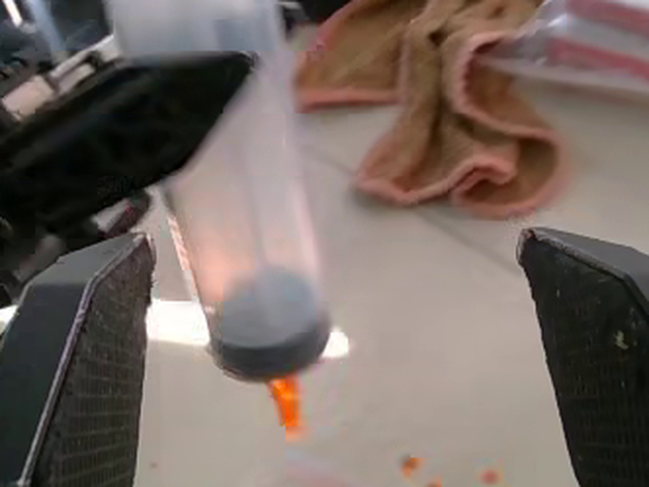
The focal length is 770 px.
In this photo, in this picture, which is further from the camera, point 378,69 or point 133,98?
point 378,69

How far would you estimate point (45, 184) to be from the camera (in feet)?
0.602

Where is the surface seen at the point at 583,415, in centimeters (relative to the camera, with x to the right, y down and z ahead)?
(2.9, 1.9, 8.8)

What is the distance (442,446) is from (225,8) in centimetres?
25.5

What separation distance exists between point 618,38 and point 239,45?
1.182 ft

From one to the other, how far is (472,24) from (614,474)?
1.571ft

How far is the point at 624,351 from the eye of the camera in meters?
0.077

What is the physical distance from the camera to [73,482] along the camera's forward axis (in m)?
0.067

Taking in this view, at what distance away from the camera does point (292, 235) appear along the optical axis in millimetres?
210

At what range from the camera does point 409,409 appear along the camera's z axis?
0.383 metres

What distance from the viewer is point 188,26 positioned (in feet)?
0.564

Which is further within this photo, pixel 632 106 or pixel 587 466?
pixel 632 106

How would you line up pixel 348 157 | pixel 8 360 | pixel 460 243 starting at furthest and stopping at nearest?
pixel 348 157
pixel 460 243
pixel 8 360

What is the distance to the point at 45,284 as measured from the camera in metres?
0.078

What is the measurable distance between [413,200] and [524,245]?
1.216 ft

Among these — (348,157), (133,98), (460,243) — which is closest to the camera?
(133,98)

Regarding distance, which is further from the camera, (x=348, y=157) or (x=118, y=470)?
(x=348, y=157)

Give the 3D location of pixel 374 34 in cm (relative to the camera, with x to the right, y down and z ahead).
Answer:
(4.0, -16.9, 61.9)

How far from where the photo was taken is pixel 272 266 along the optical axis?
20.9cm

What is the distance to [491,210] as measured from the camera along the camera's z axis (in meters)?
0.458

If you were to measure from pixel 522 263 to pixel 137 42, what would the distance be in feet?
0.354

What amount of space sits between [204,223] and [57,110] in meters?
0.046

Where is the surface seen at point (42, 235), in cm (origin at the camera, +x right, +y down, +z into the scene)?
(-7.3, -0.2, 19.6)
